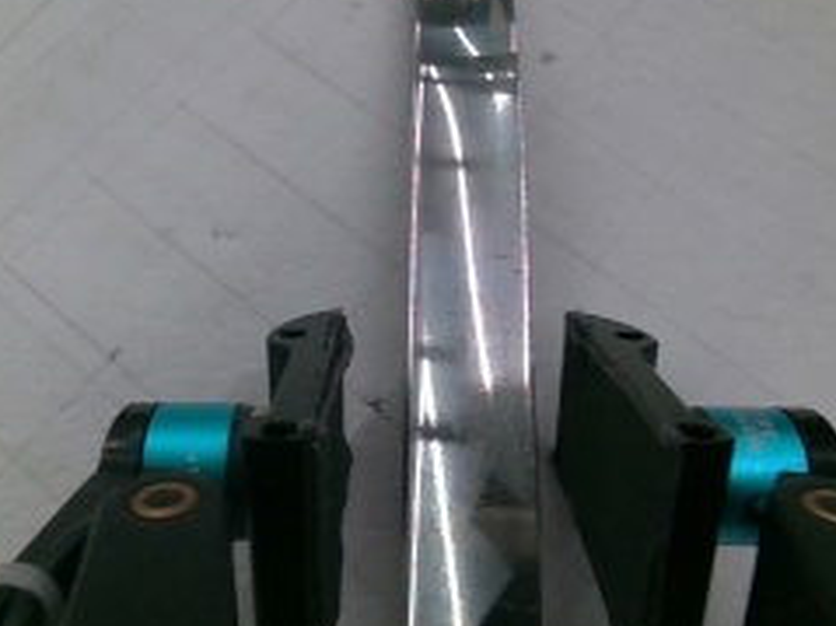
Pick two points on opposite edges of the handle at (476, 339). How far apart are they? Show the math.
Physical span ≈ 1.4 cm
Endpoints: (411, 339), (526, 339)
Span in pixels = 526 - 411 = 115 px
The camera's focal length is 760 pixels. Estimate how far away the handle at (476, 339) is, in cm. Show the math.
Depth = focal length × physical span / span in pixels = 760 × 1.4 / 115 = 9.3 cm
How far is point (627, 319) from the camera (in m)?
0.116
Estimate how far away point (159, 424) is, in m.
0.078
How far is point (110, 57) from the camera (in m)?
0.132
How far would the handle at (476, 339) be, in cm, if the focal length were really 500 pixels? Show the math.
Depth = focal length × physical span / span in pixels = 500 × 1.4 / 115 = 6.1 cm
